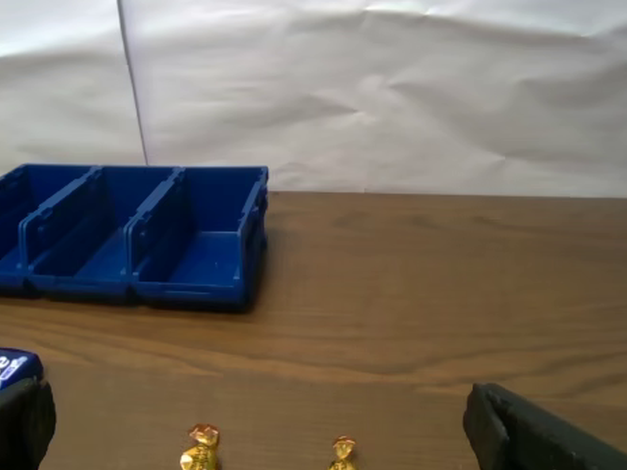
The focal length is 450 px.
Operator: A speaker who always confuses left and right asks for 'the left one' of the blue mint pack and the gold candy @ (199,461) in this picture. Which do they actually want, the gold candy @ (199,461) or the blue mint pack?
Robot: the gold candy
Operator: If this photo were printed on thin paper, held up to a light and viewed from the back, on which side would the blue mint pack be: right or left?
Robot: right
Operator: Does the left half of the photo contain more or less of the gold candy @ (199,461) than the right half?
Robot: more
